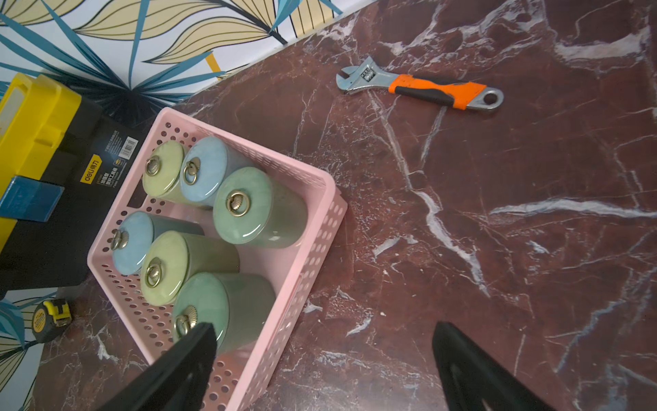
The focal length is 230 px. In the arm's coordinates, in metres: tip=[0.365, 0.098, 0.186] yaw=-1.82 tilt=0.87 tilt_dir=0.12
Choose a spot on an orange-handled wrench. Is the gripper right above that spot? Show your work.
Orange-handled wrench: at (419, 85)
Spot straight below the gripper: (387, 305)
Gap right in the image ≈ 0.059 m
Gap up in the image ≈ 0.230 m
Image right, in the arm's axes = (cos(yaw), sin(yaw)) = (cos(-1.82), sin(-1.82)) = (-0.247, -0.969)
Image up, in the arm's axes = (-sin(yaw), cos(yaw)) = (0.969, -0.247)
Move = gap right * image right + gap up * image up = 0.059 * (-0.247, -0.969) + 0.230 * (0.969, -0.247) = (0.208, -0.114) m
Target = tip + move = (0.365, 0.098) + (0.208, -0.114) = (0.573, -0.016) m
Length of the move = sqrt(0.208^2 + (-0.114)^2) = 0.237 m
Lined up (within 0.02 m)? 0.237 >= 0.02, so no
